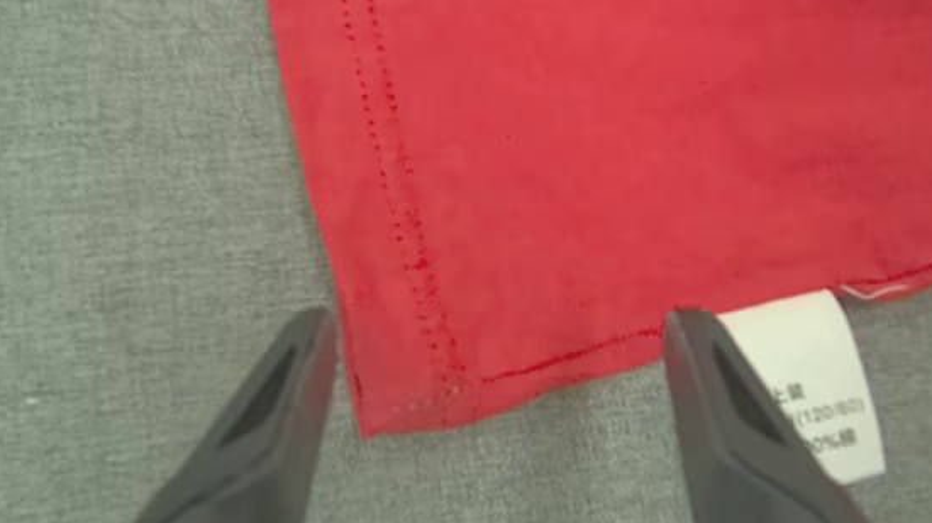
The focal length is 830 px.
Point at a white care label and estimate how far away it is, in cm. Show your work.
Position in the image: (815, 379)
Endpoints: (772, 301), (885, 470)
Apparent size = √((885 - 772)² + (470 - 301)²) = 203 px
Physical size ≈ 3.0 cm
Depth = focal length · physical size / apparent size = 830 · 3.0 / 203 = 12.3 cm
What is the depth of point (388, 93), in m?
0.137
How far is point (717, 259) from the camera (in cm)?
14.0
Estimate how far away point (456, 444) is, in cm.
13.1
